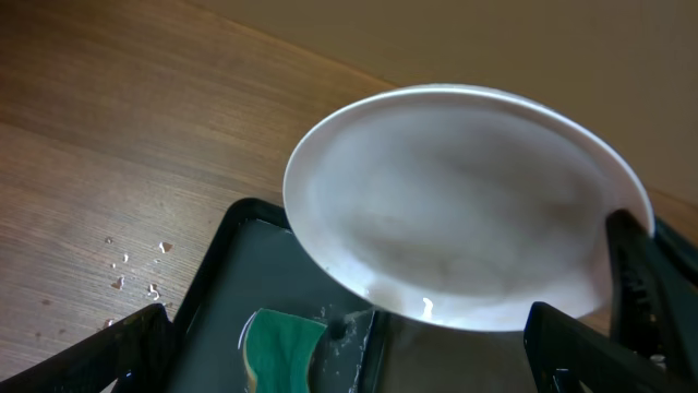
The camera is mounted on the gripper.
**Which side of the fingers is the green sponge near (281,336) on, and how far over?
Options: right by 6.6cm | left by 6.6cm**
left by 6.6cm

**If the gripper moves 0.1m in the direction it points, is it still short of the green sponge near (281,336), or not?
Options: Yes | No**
Yes

